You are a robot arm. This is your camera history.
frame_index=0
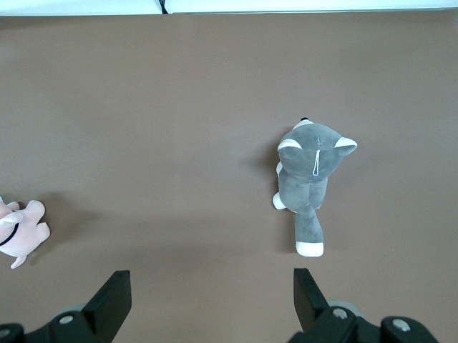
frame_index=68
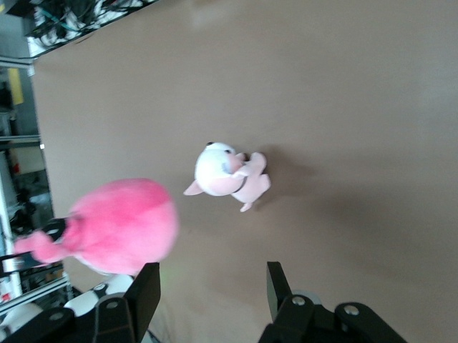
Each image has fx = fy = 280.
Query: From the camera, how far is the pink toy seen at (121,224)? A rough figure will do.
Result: roughly 0.43 meters
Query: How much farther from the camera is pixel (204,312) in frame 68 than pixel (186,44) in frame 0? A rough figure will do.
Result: 0.26 meters
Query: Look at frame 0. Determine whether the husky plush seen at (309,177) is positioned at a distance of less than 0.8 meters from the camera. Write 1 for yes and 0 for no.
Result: 1
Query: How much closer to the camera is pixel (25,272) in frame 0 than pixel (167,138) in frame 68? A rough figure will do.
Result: 0.23 meters
